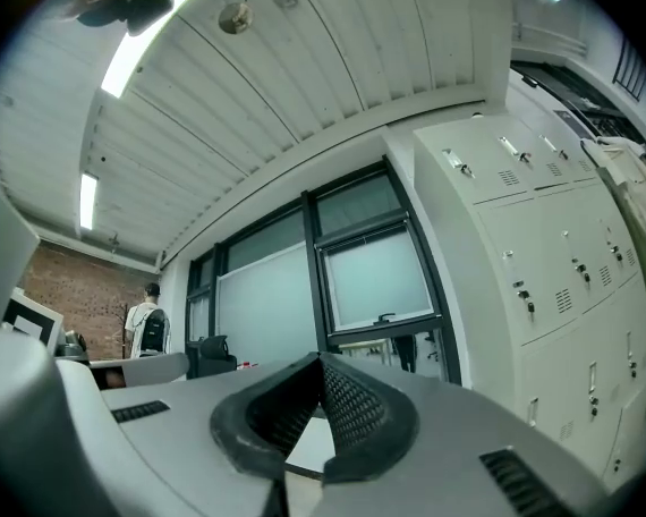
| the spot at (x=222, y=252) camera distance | 7.9ft |
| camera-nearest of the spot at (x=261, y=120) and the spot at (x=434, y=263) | the spot at (x=434, y=263) |
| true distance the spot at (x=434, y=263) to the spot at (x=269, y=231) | 6.0ft |
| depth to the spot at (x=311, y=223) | 5.3ft |
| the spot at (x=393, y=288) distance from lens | 4.0ft |
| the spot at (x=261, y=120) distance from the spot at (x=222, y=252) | 6.2ft |
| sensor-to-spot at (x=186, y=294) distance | 7.8ft |
